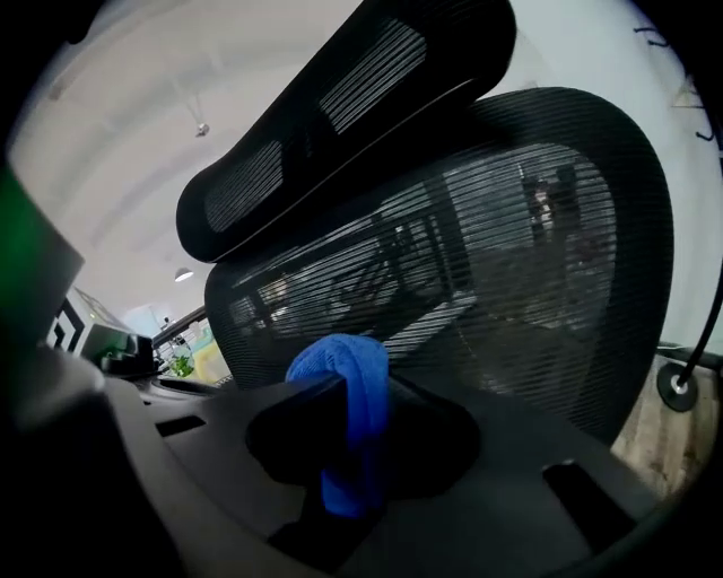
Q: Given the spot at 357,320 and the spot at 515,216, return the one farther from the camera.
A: the spot at 357,320
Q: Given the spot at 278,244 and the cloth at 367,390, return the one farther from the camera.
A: the spot at 278,244
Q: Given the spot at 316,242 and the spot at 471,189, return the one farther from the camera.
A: the spot at 316,242
